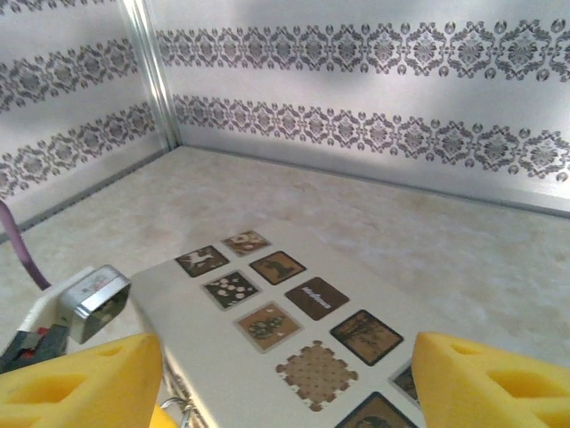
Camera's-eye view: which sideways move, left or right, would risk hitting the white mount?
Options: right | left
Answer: left
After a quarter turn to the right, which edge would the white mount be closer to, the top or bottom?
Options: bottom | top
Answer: top
